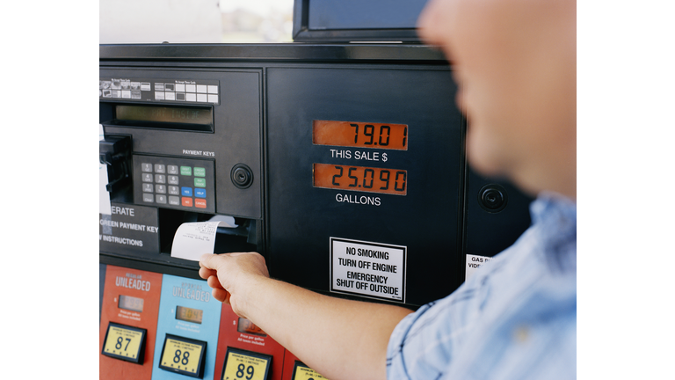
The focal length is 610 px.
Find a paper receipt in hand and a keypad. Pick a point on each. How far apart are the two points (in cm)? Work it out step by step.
Paper receipt in hand: at (198, 237), depth: about 76.7 cm
Keypad: at (175, 182), depth: about 76.9 cm
Offset in the image plane: about 7.5 cm
Depth offset = 76.9 - 76.7 = 0.2 cm
Total distance = sqrt(offset in the image plane^2 + depth offset^2) = sqrt(7.5^2 + 0.2^2) = 7.5 cm
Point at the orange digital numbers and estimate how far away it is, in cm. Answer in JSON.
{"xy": [360, 135], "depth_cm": 68.6}
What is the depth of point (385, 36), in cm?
69.9
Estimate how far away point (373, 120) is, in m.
0.68
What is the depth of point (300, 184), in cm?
72.2
